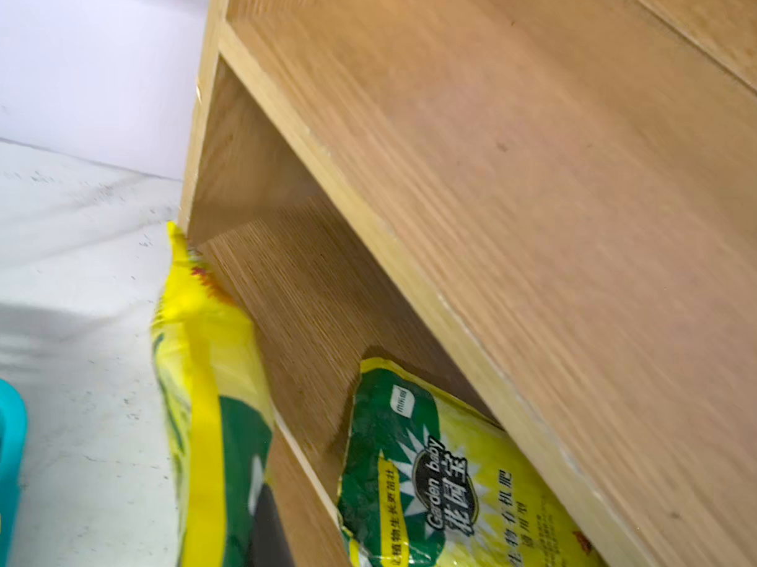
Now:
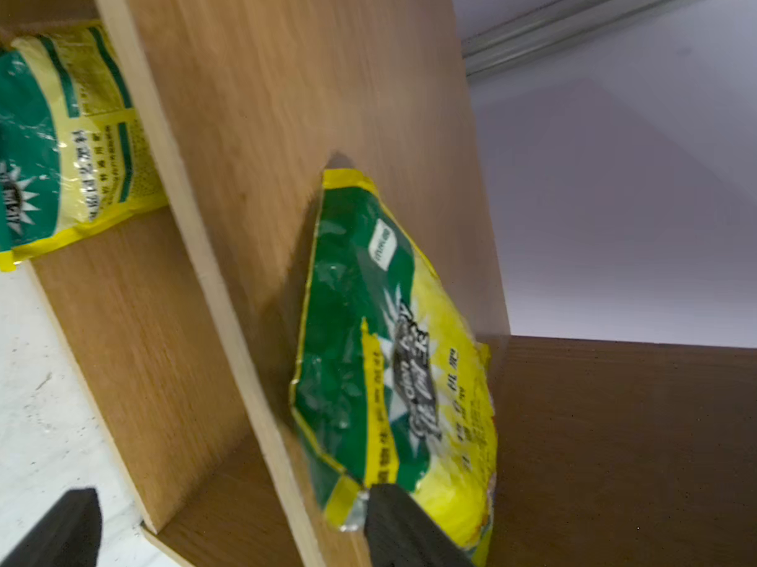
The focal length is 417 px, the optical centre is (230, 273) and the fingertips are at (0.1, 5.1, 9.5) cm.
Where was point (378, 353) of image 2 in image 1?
[392, 471]
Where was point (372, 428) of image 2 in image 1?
[384, 516]
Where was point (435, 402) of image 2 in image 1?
[473, 510]
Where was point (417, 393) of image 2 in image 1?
[446, 501]
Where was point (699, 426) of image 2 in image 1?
out of view
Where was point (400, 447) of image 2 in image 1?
[411, 531]
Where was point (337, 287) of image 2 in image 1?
[365, 433]
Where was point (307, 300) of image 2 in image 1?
[348, 443]
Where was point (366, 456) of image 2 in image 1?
[381, 534]
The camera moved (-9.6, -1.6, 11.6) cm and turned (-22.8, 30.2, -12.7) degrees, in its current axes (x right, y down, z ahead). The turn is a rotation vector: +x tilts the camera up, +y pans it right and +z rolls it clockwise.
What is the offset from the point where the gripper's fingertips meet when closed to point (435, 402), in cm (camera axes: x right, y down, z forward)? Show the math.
Match in image 1: (473, 510)
Lens distortion: small
Corrected for the turn = (473, 510) rotated by (22.8, -30.2, 12.7) degrees = (189, 322)
Shift in x = 189 - 435 = -246 px
Pixels from centre = 189 - 230 = -41 px
Depth = (focal length * move right - pixels from centre * move ahead) / shift = (417 * (-9.6) - (-41) * 11.6) / (-246) = (-4003.2 - (-475.6)) / (-246) = -3527.6 / (-246) = 14.3 cm
Right of the camera ~ 7.0 cm
Down from the camera ~ 4.1 cm
Offset = (right, down, depth) - fingertips = (7.0, 4.1, 14.3) - (0.1, 5.1, 9.5) = (6.9, -1.0, 4.8) cm
Would the fingertips close on that exact spot? no
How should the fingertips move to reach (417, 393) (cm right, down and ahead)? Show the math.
Match in image 1: (446, 501)
Lens distortion: small
Corrected for the turn = (446, 501) rotated by (22.8, -30.2, 12.7) degrees = (171, 315)
Shift in x = 171 - 417 = -246 px
Pixels from centre = 171 - 230 = -59 px
Depth = (focal length * move right - pixels from centre * move ahead) / shift = (417 * (-9.6) - (-59) * 11.6) / (-246) = (-4003.2 - (-684.4)) / (-246) = -3318.8 / (-246) = 13.5 cm
Right of the camera ~ 6.1 cm
Down from the camera ~ 3.6 cm
Offset = (right, down, depth) - fingertips = (6.1, 3.6, 13.5) - (0.1, 5.1, 9.5) = (6.0, -1.5, 4.0) cm
Would the fingertips close on that exact spot? no
